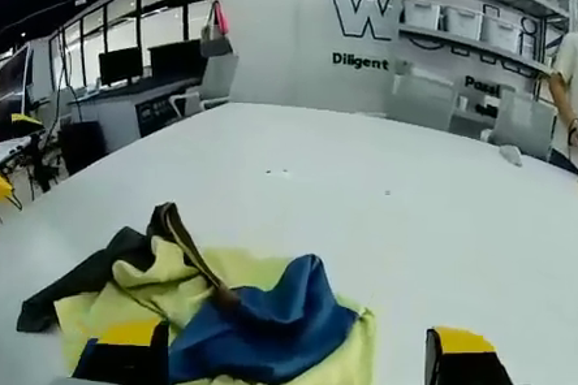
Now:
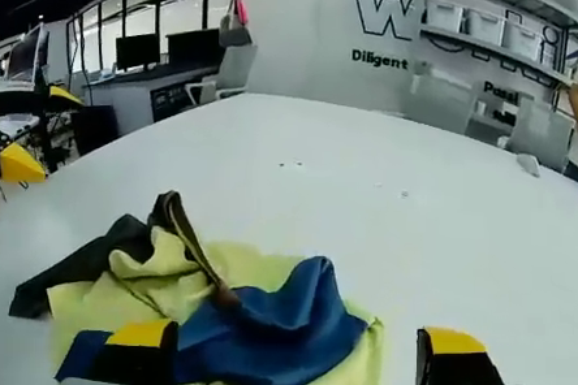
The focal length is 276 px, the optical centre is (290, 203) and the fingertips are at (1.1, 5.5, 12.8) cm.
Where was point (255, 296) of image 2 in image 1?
[252, 295]
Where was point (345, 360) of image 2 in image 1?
[339, 349]
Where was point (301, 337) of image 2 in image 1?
[296, 330]
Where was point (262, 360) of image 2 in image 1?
[262, 353]
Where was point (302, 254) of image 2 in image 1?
[293, 254]
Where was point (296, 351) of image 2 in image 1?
[292, 343]
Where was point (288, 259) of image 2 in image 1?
[281, 260]
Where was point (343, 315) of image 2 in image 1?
[334, 307]
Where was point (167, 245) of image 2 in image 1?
[167, 253]
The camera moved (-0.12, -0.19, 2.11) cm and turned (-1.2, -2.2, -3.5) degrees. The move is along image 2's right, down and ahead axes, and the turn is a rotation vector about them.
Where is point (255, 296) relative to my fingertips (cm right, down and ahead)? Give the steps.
In image 1: (252, 295)
Lens distortion: small
With the camera's turn undone = (252, 295) rotated by (1.2, 2.2, 3.5) degrees = (258, 286)
Parallax in y = 286 - 296 = -10 px
Pixels from centre = 286 - 203 = 83 px
Depth = (focal length * move down - pixels from centre * move ahead) / parallax = (276 * (-0.19) - 83 * 2.11) / (-10) = (-52.44 - 175.13) / (-10) = -227.57 / (-10) = 22.8 cm
Right of the camera: about -3.1 cm
Down from the camera: about 8.0 cm
From the fingertips = (right, down, depth) - fingertips = (-3.1, 8.0, 22.8) - (1.1, 5.5, 12.8) = (-4.2, 2.5, 10.0) cm
Would closing now pinch that exact spot? no
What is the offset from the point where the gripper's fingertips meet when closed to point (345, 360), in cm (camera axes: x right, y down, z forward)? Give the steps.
In image 1: (339, 349)
Lens distortion: too large to triangulate
Depth by eye: about 19.0 cm
Right of the camera: about 4.4 cm
Down from the camera: about 12.5 cm
From the fingertips = (right, down, depth) - fingertips = (4.4, 12.5, 19.0) - (1.1, 5.5, 12.8) = (3.3, 7.0, 6.2) cm
Would closing now pinch that exact spot? no
